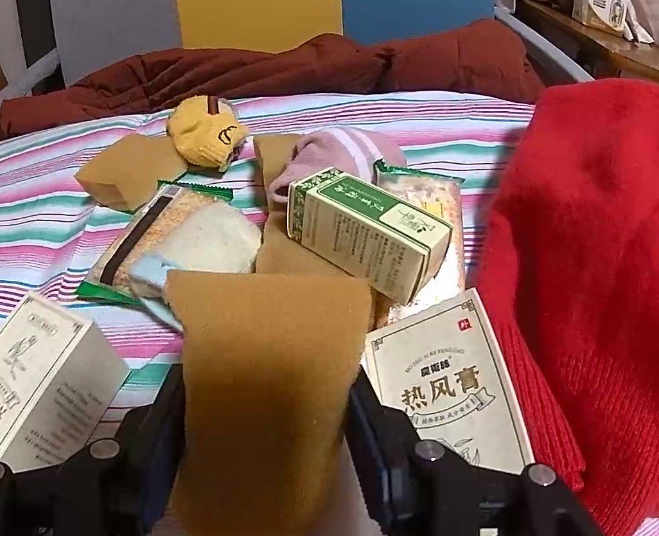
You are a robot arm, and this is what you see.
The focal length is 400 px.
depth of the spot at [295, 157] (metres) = 0.228
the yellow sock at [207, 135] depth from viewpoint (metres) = 0.284
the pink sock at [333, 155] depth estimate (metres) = 0.214
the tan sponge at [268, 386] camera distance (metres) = 0.100
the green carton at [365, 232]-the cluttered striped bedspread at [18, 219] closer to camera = green carton
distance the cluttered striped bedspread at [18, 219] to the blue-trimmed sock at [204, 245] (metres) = 0.236
